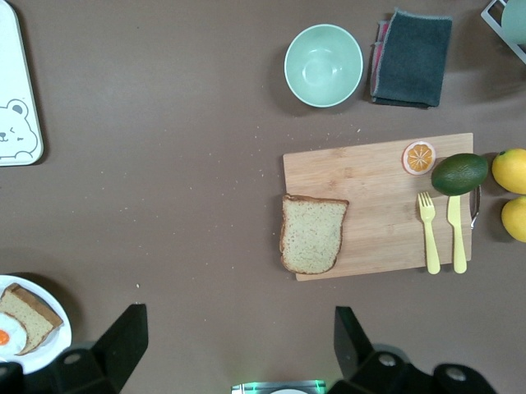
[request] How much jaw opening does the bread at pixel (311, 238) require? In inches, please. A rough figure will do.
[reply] About 4 inches across.
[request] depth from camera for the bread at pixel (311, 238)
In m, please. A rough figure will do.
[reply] Estimated at 0.56 meters.
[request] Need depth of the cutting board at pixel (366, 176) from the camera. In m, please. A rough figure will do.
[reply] 0.56 meters from the camera.
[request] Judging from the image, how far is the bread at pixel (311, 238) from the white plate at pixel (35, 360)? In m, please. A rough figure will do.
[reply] Estimated: 0.60 meters.
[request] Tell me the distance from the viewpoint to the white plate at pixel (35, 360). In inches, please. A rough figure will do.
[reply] The white plate at pixel (35, 360) sits about 25 inches away.
